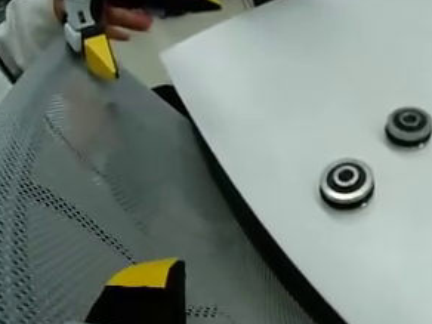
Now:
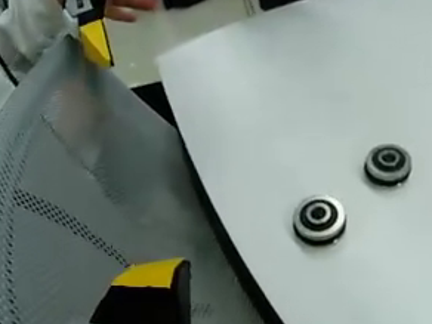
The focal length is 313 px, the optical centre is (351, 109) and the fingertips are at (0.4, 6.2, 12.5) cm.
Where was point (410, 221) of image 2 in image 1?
out of view
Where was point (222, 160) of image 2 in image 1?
[237, 140]
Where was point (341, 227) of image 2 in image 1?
[369, 189]
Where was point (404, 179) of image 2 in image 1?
[426, 139]
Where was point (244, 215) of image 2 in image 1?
[266, 187]
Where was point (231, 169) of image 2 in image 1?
[248, 145]
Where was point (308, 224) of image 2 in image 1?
[335, 187]
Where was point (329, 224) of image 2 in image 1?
[357, 186]
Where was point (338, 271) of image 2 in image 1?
[367, 237]
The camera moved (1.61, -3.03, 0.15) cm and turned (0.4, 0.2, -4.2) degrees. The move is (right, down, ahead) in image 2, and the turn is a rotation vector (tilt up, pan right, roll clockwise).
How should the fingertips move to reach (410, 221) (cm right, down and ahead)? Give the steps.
Same point in image 1: out of view, so can't triangulate
Estimated depth ≈ 25.1 cm
Right of the camera ≈ 5.0 cm
Down from the camera ≈ 9.5 cm
From the fingertips = (right, down, depth) − fingertips = (5.0, 9.5, 25.1) − (0.4, 6.2, 12.5) = (4.6, 3.3, 12.6) cm
Would the fingertips close on that exact spot? no
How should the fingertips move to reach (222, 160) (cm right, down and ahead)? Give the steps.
Same point in image 1: (237, 140)
Lens distortion: too large to triangulate
Estimated depth ≈ 31.2 cm
Right of the camera ≈ -13.8 cm
Down from the camera ≈ 5.5 cm
From the fingertips = (right, down, depth) − fingertips = (-13.8, 5.5, 31.2) − (0.4, 6.2, 12.5) = (-14.2, -0.7, 18.7) cm
Would the fingertips close on that exact spot? no
